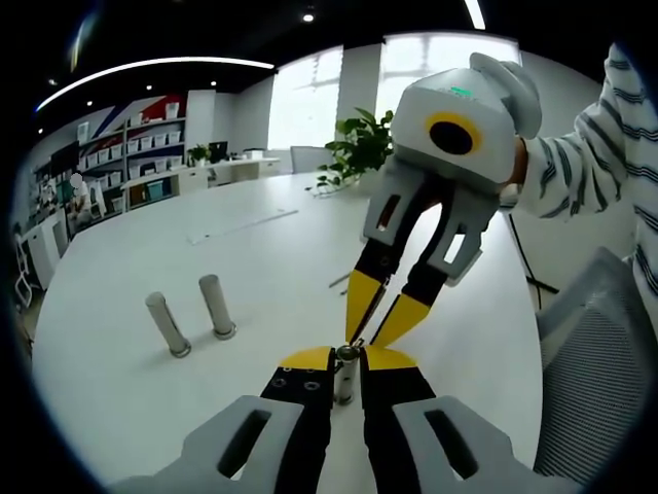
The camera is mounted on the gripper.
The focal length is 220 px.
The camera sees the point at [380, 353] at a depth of 3.9 in.
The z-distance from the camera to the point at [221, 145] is 113.0 in.
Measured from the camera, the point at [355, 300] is 5.3 in away.
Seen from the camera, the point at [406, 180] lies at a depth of 5.3 in.
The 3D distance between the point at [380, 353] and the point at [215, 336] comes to 6.8 in.
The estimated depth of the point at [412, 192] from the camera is 5.2 in.
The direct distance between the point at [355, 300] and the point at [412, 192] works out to 3.1 in.
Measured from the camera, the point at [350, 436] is 4.5 in away.
